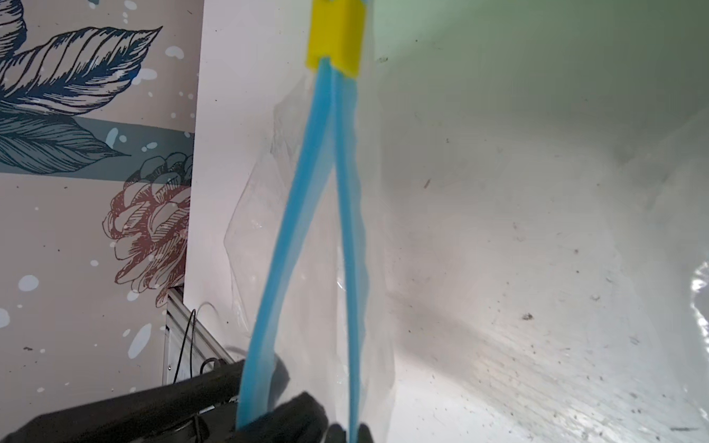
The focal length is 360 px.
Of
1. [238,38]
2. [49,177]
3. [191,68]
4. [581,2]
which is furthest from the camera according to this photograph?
[191,68]

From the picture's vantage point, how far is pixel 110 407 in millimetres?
110

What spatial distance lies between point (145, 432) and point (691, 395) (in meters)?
0.240

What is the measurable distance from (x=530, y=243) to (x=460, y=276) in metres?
0.052

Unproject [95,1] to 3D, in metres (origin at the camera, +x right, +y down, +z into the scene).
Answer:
(-0.357, -0.282, 0.494)

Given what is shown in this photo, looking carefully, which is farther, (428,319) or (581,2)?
(428,319)

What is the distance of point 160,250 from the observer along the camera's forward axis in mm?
630

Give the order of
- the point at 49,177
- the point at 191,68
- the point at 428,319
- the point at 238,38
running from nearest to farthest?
the point at 428,319
the point at 238,38
the point at 49,177
the point at 191,68

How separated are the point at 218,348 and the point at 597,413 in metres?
0.475

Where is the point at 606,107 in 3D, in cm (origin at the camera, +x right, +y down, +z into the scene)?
(13.5, -5.6, 19.7)

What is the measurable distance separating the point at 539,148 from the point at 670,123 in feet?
0.193

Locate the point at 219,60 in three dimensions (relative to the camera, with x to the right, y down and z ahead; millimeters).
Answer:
(-187, -206, 498)

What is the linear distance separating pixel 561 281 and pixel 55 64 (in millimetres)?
632

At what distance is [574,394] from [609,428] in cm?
2.1

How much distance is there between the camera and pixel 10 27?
1.447 ft

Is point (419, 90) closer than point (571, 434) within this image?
No

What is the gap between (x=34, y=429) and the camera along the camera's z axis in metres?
0.103

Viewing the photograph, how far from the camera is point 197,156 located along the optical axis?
55.7cm

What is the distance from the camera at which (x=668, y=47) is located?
0.593 feet

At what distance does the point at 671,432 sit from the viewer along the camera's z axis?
178 mm

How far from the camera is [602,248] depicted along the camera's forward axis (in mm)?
198

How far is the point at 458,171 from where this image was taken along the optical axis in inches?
10.06

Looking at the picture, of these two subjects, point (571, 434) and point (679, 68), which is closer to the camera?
point (679, 68)
